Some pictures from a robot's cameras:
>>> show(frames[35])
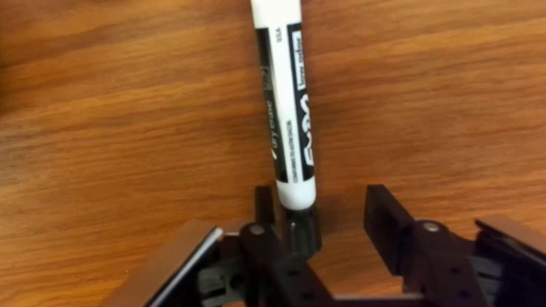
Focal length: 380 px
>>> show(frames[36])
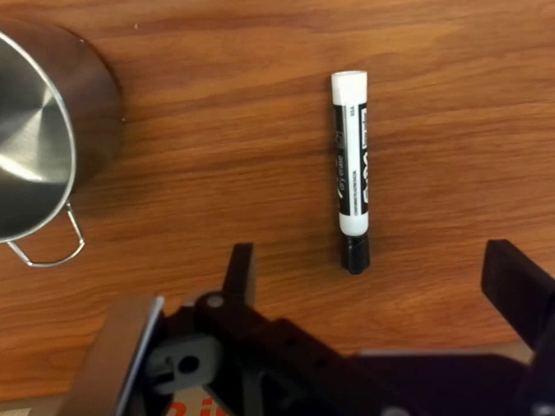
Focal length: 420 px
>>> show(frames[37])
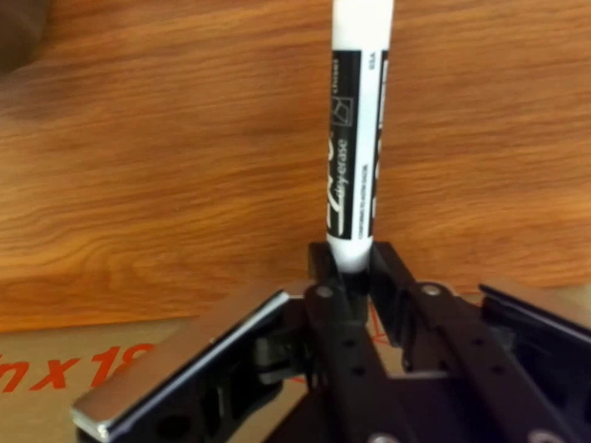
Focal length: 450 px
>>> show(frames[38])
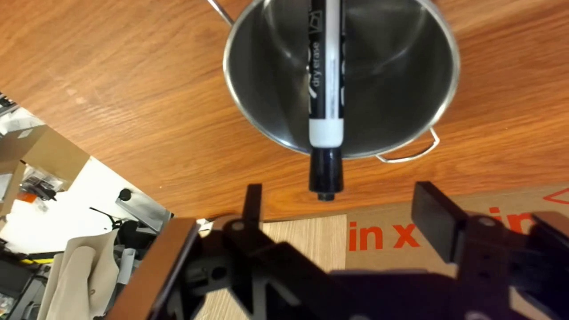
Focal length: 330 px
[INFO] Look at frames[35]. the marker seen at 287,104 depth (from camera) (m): 0.16
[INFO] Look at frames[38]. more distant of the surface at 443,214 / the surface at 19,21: surface at 19,21
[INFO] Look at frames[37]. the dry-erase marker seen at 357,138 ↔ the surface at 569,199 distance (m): 0.16
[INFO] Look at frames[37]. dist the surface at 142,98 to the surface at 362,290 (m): 0.14
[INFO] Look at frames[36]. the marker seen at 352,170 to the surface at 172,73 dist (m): 0.11
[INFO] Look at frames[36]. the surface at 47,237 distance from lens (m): 0.27
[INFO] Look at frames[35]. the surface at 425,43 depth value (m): 0.17
